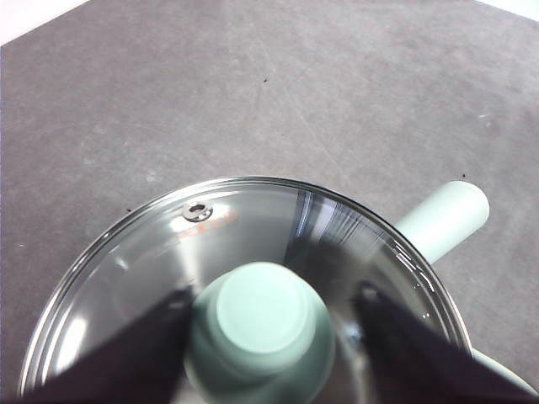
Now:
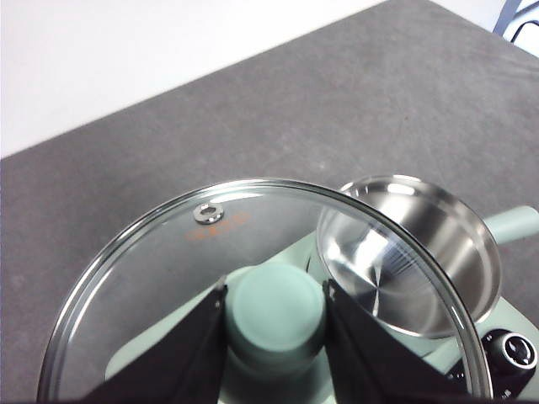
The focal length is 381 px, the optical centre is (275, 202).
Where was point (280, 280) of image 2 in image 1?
moved
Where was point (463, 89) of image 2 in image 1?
[331, 28]
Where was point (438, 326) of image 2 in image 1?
moved
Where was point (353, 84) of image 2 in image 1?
[184, 47]
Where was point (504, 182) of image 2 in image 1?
[408, 139]
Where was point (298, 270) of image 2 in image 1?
moved
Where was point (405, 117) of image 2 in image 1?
[263, 79]
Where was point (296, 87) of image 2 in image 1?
[98, 66]
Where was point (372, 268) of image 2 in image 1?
moved
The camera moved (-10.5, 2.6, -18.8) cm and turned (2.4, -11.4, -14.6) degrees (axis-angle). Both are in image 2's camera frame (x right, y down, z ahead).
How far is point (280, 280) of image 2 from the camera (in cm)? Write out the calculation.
Same point in image 1: it moved, so can't triangulate
Estimated depth ≈ 11.1 cm
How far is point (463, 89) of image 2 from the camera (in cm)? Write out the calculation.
Same point in image 1: (331, 28)
Lens distortion: small
Without the rotation = (331, 28) rotated by (-2.4, 11.4, 14.6) degrees = (452, 67)
Shift in y = 67 - 89 = -22 px
Pixels from centre = 67 - 202 = -135 px
Depth = (focal length · move down - pixels from centre · move ahead) / shift = (381 · 2.6 - (-135) · (-18.8)) / (-22) = (990.6 - 2538) / (-22) = -1547.4 / (-22) = 70.3 cm
